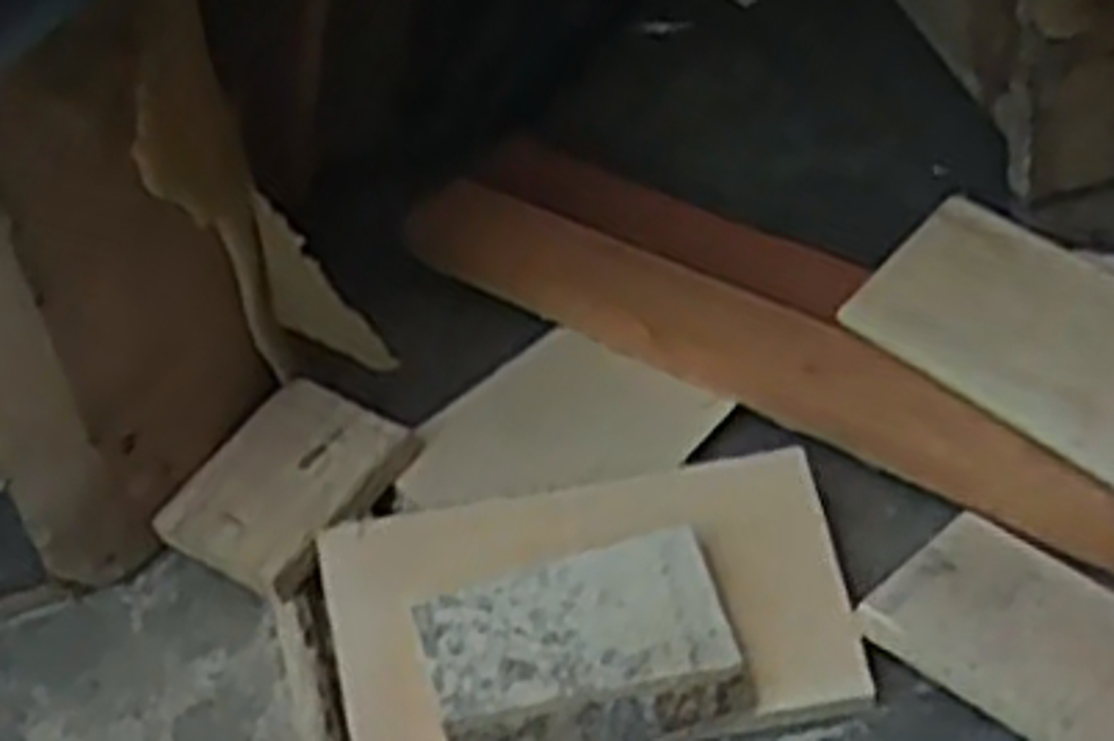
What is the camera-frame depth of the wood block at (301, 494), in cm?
93.2
